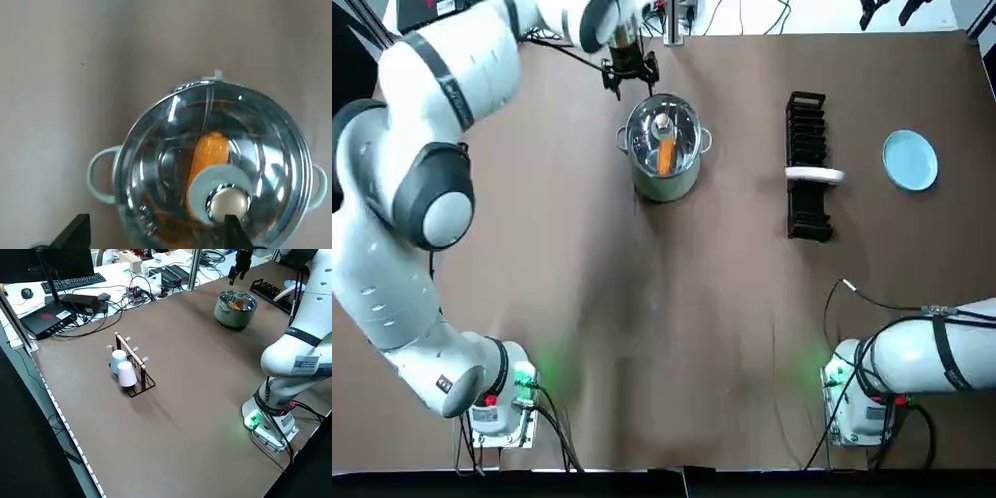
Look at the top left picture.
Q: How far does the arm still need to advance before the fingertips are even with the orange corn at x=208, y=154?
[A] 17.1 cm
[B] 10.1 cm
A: [A] 17.1 cm
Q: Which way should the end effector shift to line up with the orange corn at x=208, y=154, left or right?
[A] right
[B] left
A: [A] right
